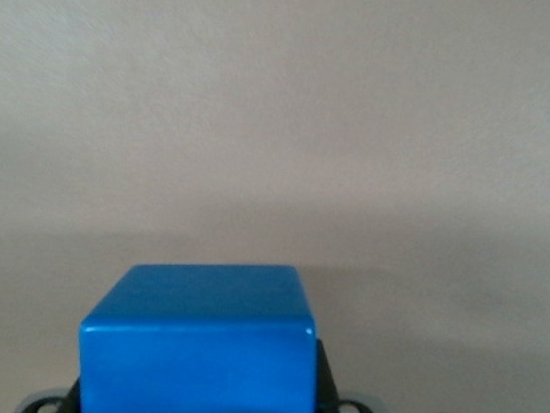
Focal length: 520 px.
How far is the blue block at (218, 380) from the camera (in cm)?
10.8
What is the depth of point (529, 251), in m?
0.21
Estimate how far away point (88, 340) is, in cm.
10.6
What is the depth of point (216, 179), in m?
0.22
